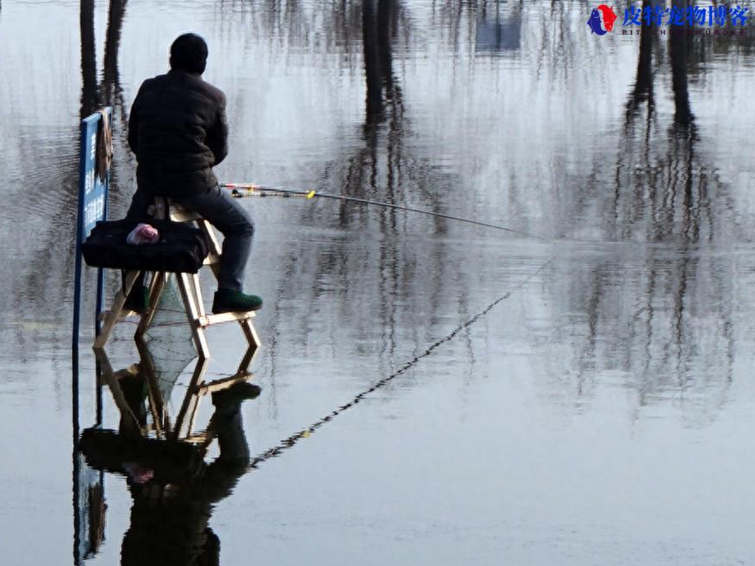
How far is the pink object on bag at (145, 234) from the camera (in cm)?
1890.6
